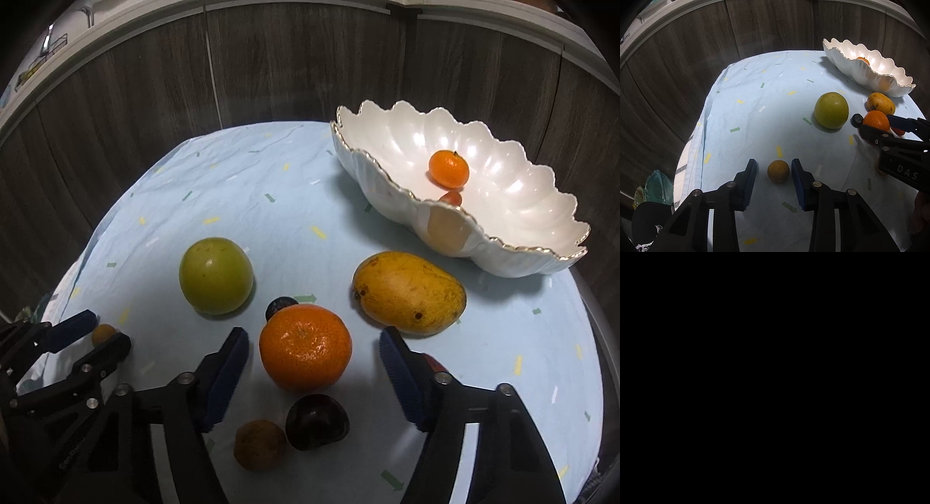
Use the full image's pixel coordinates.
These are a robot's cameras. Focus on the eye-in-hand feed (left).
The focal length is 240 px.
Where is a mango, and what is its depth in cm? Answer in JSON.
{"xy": [409, 293], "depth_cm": 11.9}
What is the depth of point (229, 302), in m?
0.13
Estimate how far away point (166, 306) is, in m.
0.15
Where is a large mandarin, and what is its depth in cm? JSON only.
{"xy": [305, 346], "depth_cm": 10.1}
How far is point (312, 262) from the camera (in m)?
0.17
